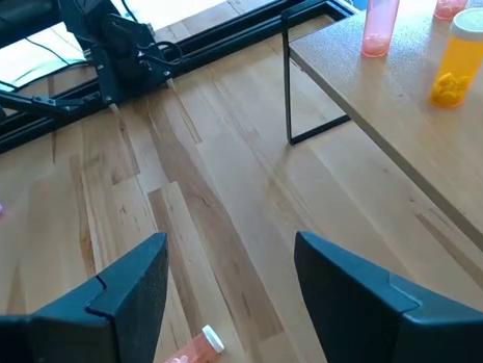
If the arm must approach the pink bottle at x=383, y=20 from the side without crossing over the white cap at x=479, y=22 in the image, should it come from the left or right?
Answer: Left
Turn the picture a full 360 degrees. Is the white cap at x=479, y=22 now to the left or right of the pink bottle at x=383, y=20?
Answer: Right
